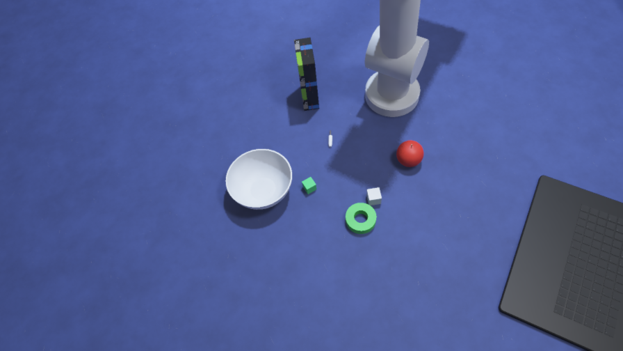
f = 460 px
The depth of the box at 306,73 is 1111 millimetres.
The distance from the camera to the cube at 374,196 is 1060 millimetres.
As the crow flies, the cube at 374,196 to the box at 306,73 is 336 millimetres.
The distance between the lens and the spot at 423,21 is 1367 millimetres.
The straight-line distance between the spot at 226,106 and the spot at 375,188 is 479 millimetres.
